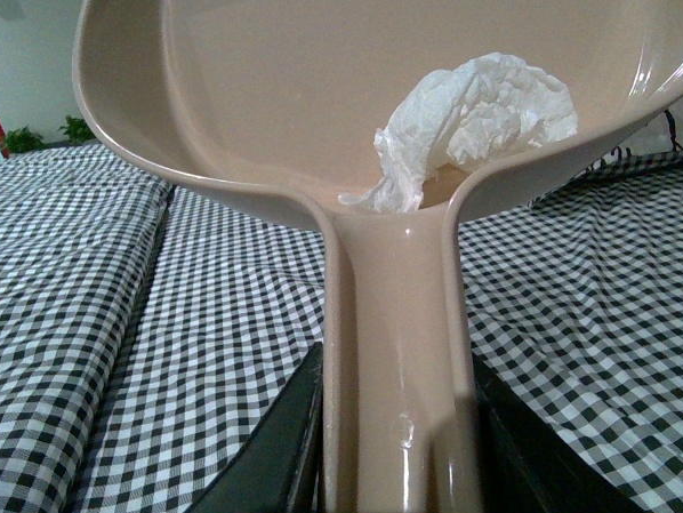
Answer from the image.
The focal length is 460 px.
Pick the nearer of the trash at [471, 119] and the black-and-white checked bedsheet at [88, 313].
trash

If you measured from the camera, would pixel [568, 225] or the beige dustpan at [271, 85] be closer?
beige dustpan at [271, 85]

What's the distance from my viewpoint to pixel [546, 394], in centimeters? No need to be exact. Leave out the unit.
41

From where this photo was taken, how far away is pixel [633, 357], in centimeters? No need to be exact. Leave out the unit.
43

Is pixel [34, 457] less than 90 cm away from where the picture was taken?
Yep.

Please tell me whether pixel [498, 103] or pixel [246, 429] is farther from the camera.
pixel [246, 429]

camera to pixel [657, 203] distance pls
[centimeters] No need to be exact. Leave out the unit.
69

